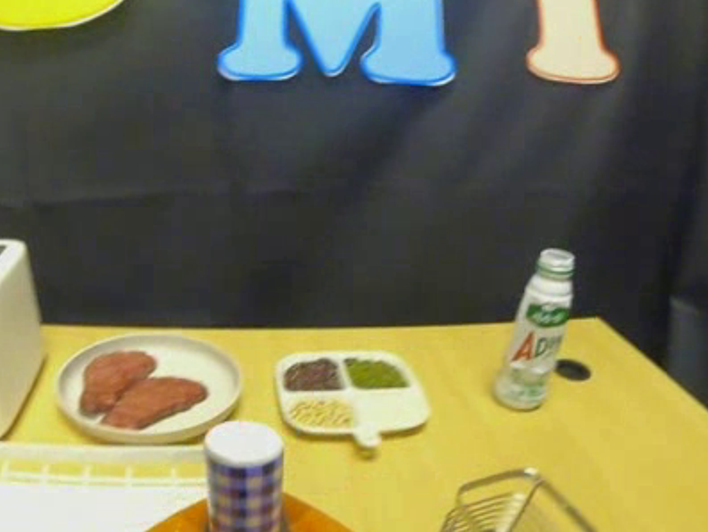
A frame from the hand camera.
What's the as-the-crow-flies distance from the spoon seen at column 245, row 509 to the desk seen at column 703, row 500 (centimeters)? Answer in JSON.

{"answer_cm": 54.3}

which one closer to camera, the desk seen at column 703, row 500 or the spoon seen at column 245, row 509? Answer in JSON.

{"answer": "spoon"}

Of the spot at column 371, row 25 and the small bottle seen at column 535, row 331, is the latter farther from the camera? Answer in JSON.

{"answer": false}

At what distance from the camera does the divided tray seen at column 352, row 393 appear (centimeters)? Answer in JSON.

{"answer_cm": 59.4}

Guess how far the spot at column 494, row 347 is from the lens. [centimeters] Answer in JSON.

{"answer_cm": 74.3}

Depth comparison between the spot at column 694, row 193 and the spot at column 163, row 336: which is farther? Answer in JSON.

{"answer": "spot at column 694, row 193"}

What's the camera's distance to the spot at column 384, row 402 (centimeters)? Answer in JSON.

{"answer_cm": 58.3}

